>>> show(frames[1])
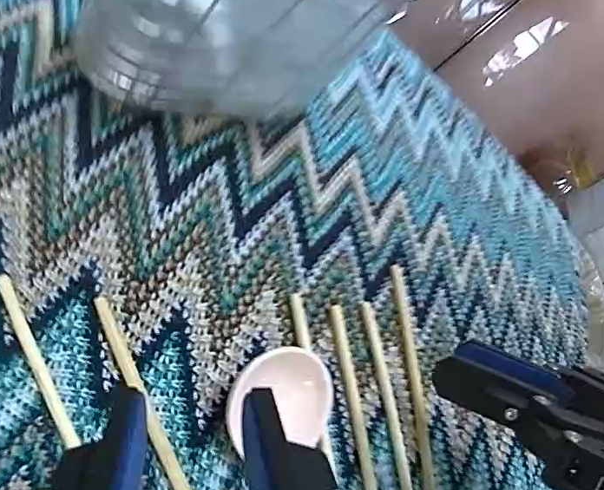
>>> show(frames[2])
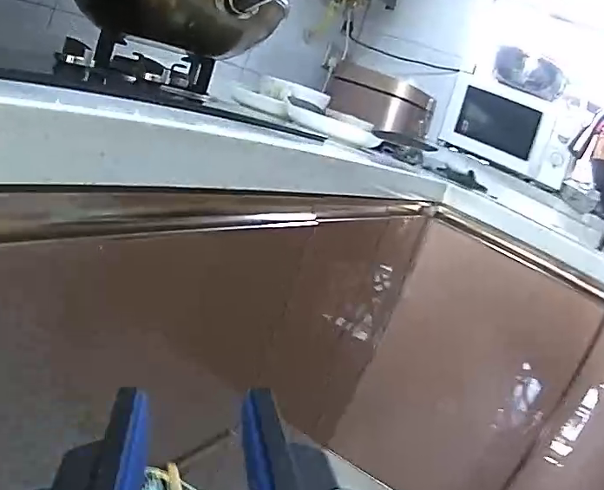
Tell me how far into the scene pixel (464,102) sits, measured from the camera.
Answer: 159.7 cm.
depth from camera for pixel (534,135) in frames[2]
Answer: 148.6 cm.
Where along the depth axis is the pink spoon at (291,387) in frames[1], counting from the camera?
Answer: 22.3 cm.
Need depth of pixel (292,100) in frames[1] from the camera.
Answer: 28.8 cm.
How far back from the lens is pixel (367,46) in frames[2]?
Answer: 169.8 cm.
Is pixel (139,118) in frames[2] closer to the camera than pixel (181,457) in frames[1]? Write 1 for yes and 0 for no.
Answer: 0
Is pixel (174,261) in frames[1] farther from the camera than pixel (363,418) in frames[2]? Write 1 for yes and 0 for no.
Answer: 0
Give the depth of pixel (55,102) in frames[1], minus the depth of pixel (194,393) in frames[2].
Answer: -30.8 cm.
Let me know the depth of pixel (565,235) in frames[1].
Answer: 51.1 cm.
